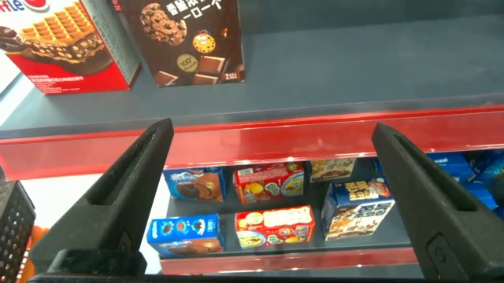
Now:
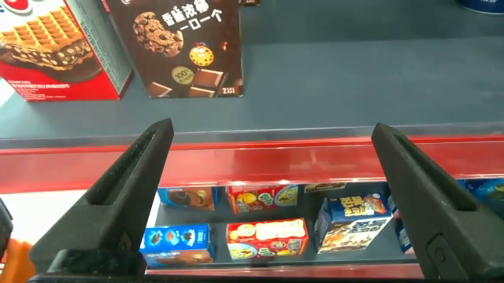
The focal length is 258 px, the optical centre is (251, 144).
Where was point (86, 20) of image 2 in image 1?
[97, 15]
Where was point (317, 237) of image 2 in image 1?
[324, 224]
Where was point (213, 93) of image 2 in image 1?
[216, 79]
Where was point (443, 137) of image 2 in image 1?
[437, 110]
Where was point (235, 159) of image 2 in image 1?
[240, 139]
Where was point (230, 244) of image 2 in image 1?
[239, 232]
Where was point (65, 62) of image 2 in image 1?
[79, 55]
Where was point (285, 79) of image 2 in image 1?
[284, 64]
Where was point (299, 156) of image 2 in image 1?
[299, 134]
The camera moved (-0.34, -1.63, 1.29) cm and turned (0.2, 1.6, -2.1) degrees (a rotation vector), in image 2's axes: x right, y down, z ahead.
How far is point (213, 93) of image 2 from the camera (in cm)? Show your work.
Same point in image 1: (216, 79)
Lens distortion: small
Corrected for the turn = (216, 79) rotated by (-0.2, -1.6, 2.1) degrees = (211, 78)
Shift in y = 78 - 93 = -15 px
Pixels from centre = 78 - 144 = -66 px
Depth = (focal length · move down - pixels from centre · move ahead) / shift = (258 · (-1.63) - (-66) · 1.29) / (-15) = (-420.54 - (-85.14)) / (-15) = -335.4 / (-15) = 22.4 cm
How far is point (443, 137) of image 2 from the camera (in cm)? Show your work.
Same point in image 1: (437, 110)
Lens distortion: small
Corrected for the turn = (437, 110) rotated by (-0.2, -1.6, 2.1) degrees = (427, 118)
Shift in y = 118 - 137 = -19 px
Pixels from centre = 118 - 144 = -26 px
Depth = (focal length · move down - pixels from centre · move ahead) / shift = (258 · (-1.63) - (-26) · 1.29) / (-19) = (-420.54 - (-33.54)) / (-19) = -387 / (-19) = 20.4 cm
